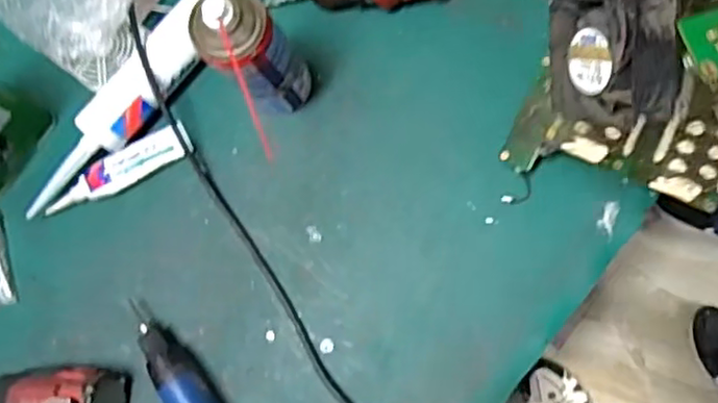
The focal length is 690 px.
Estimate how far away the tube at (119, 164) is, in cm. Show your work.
Edges: (45, 209), (188, 136)
Real size: about 16.0 cm
Apparent size = sqrt((188 - 45)^2 + (209 - 136)^2) = 161 px
Depth = focal length * real size / apparent size = 690 * 16.0 / 161 = 68.6 cm
